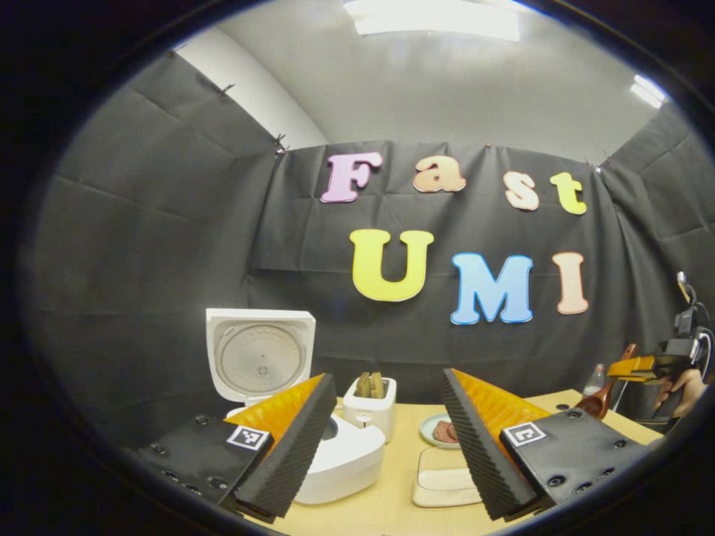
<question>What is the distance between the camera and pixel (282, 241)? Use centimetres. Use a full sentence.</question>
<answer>The camera sees pixel (282, 241) at a depth of 113.6 centimetres.</answer>
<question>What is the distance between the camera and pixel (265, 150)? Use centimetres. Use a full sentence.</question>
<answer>The camera sees pixel (265, 150) at a depth of 119.6 centimetres.</answer>
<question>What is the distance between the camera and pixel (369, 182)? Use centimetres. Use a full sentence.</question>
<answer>The camera sees pixel (369, 182) at a depth of 111.0 centimetres.</answer>
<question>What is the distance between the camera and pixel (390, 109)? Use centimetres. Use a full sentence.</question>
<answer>The camera sees pixel (390, 109) at a depth of 210.7 centimetres.</answer>
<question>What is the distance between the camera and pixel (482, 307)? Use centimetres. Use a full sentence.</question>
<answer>The camera sees pixel (482, 307) at a depth of 79.9 centimetres.</answer>
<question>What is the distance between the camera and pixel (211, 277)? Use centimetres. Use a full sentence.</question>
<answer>The camera sees pixel (211, 277) at a depth of 90.3 centimetres.</answer>
